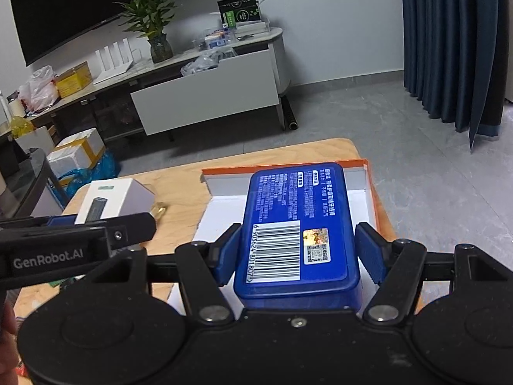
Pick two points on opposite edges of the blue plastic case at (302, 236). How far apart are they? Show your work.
True size ≈ 4.9 cm
Endpoints: (241, 236), (353, 236)
Size in the image = 353 − 241 = 112 px
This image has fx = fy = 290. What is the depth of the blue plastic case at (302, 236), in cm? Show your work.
Depth = focal length × true size / size in the image = 290 × 4.9 / 112 = 12.7 cm
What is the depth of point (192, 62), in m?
1.097
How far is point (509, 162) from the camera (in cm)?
92.0
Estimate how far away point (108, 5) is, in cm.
110.7
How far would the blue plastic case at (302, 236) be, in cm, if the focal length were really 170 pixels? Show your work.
Depth = focal length × true size / size in the image = 170 × 4.9 / 112 = 7.4 cm
